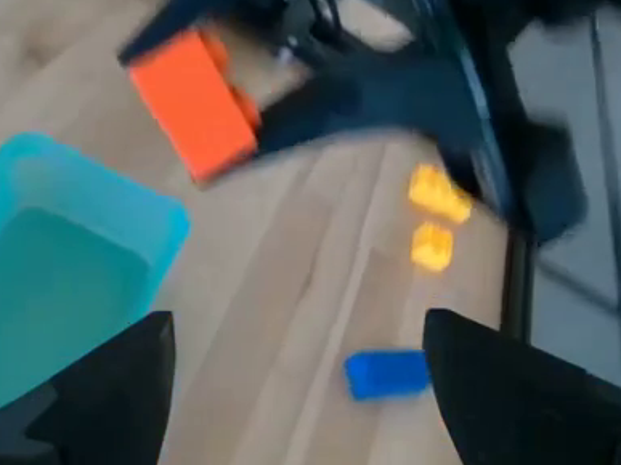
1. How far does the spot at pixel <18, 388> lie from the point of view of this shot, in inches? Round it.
12
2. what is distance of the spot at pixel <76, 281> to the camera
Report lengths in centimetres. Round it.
35
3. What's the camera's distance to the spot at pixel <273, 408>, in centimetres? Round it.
37
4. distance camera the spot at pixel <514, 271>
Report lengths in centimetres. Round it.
56
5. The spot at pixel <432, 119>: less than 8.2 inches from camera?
Yes.
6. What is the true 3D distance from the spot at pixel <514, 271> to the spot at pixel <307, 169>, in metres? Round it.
0.24
